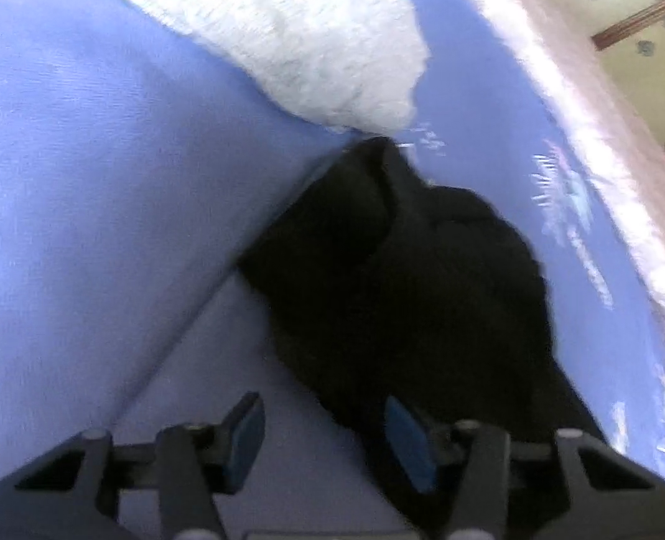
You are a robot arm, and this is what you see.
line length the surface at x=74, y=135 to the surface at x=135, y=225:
5 centimeters
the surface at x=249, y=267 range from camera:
19 centimeters
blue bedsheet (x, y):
x=30, y=192
